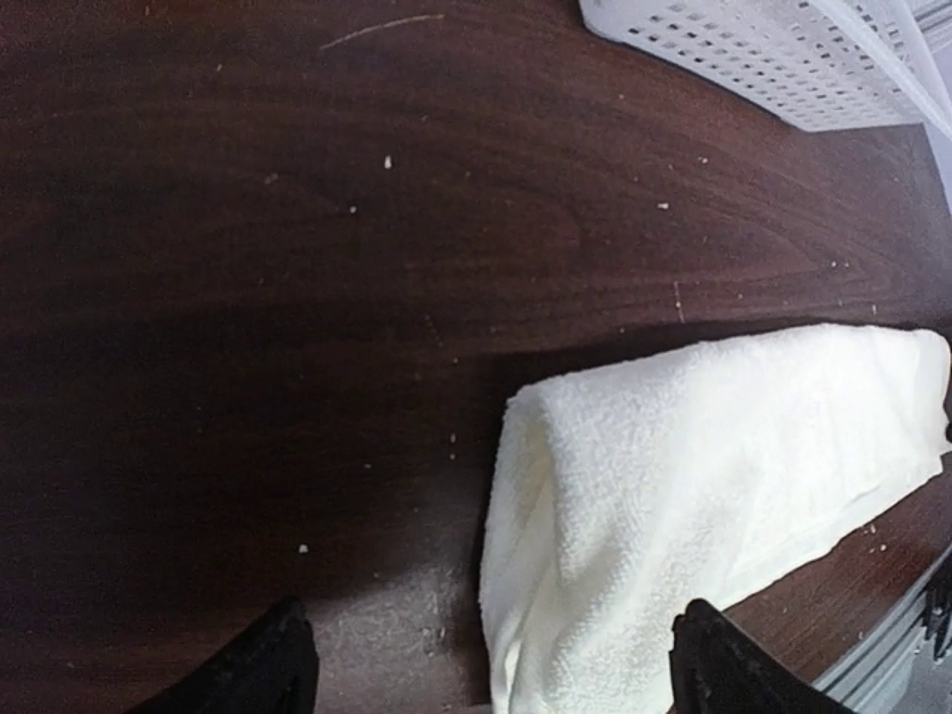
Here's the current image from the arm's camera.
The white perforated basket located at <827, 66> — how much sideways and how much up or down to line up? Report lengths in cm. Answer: 15.8 to the right, 14.9 up
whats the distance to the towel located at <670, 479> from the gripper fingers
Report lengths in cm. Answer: 8.6
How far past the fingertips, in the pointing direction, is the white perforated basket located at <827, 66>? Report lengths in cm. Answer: 15.2
